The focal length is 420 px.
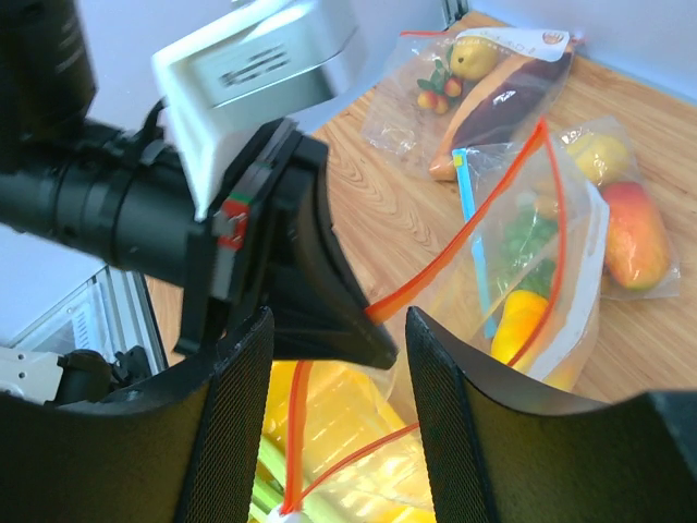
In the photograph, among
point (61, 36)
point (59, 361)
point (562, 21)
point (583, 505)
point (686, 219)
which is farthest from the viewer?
point (562, 21)

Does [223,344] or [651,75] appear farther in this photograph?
[651,75]

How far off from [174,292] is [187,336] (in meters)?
0.515

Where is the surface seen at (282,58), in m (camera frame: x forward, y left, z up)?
(0.105, 0.015, 0.050)

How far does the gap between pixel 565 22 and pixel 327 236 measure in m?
0.590

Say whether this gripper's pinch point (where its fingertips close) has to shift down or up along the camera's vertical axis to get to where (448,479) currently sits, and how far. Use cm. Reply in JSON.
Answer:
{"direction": "down", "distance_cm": 2.9}

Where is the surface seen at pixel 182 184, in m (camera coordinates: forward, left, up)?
(0.162, 0.062, 0.029)

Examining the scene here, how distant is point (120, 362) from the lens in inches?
23.63

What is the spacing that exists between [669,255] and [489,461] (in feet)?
1.299

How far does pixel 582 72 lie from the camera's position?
0.548 meters

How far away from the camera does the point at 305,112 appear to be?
74.9 centimetres

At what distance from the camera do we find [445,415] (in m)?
0.095

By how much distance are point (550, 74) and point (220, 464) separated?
0.601 m

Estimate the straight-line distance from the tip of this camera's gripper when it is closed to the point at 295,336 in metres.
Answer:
0.061

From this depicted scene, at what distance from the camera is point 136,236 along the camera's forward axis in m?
0.161

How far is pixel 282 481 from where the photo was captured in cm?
41.7

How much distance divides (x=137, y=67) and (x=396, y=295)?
0.557 meters

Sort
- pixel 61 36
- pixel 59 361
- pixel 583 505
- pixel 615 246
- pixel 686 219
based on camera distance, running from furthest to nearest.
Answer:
pixel 59 361, pixel 686 219, pixel 615 246, pixel 61 36, pixel 583 505

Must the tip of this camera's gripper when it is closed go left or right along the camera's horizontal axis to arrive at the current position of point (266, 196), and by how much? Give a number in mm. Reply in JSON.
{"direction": "left", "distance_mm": 24}

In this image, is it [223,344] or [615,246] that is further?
[615,246]

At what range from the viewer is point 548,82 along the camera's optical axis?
0.528m

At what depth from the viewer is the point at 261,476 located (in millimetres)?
437

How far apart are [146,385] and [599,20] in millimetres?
660

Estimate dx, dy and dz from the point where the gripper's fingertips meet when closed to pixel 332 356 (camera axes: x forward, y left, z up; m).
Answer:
(0.065, 0.005, -0.029)

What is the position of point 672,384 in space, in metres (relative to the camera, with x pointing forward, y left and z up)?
(0.355, -0.280, -0.106)

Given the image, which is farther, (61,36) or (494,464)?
(61,36)

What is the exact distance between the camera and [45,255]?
680 mm
